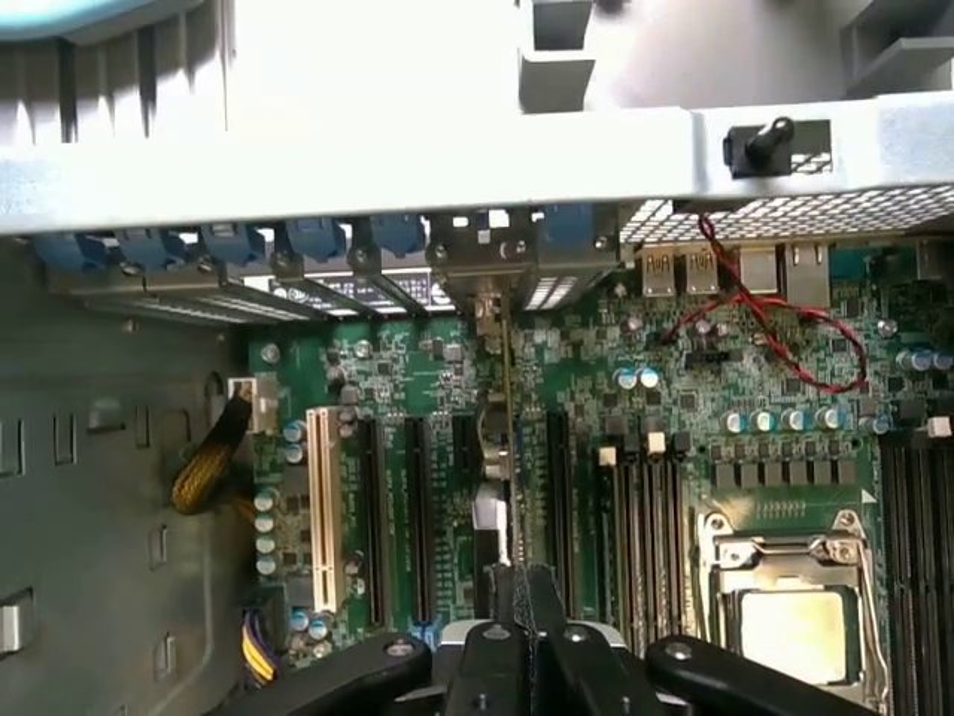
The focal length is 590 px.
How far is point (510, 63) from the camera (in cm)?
27.8
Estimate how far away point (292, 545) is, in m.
0.260
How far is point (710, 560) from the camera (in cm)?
25.3
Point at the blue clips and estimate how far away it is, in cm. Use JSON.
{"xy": [313, 237], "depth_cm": 14.0}
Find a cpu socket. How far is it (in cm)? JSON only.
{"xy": [792, 595], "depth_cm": 24.7}
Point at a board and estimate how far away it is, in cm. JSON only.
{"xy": [671, 387], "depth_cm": 25.6}
